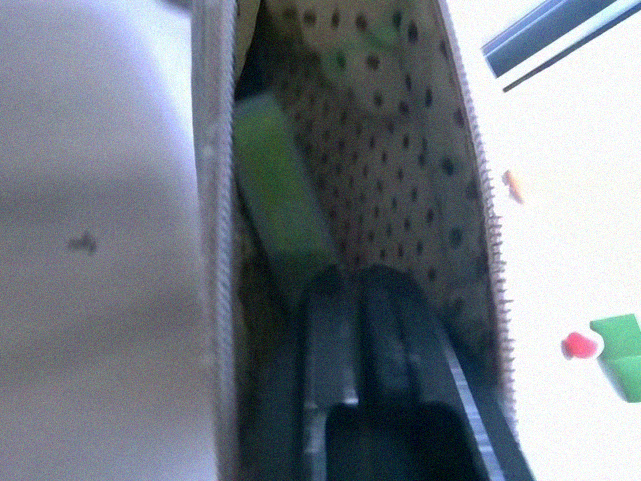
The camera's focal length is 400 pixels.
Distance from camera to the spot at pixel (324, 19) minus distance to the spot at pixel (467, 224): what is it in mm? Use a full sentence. Relative to the spot at pixel (467, 224), the spot at pixel (324, 19) is further back by 34 millimeters.
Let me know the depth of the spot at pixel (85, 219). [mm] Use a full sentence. Along the camera's viewing axis, the spot at pixel (85, 219) is 131 millimeters out.
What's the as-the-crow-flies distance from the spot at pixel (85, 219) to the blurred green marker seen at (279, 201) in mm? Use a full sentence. The straight-line distance between the spot at pixel (85, 219) and the blurred green marker seen at (279, 201) is 71 millimeters.
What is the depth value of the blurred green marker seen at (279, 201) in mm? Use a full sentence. The blurred green marker seen at (279, 201) lies at roughly 110 millimeters from the camera.
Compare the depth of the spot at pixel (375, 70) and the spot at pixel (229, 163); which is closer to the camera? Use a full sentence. From the camera's viewpoint, the closer of the spot at pixel (375, 70) and the spot at pixel (229, 163) is the spot at pixel (229, 163).
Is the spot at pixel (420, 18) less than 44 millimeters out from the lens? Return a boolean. false
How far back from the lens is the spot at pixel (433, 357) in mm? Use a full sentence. As far as I can tell, the spot at pixel (433, 357) is 62 millimeters from the camera.
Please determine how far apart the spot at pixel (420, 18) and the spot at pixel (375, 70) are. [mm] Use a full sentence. The distance separating the spot at pixel (420, 18) and the spot at pixel (375, 70) is roughly 24 millimeters.
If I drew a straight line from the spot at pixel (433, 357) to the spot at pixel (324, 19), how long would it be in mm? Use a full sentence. The 3D distance between the spot at pixel (433, 357) and the spot at pixel (324, 19) comes to 93 millimeters.
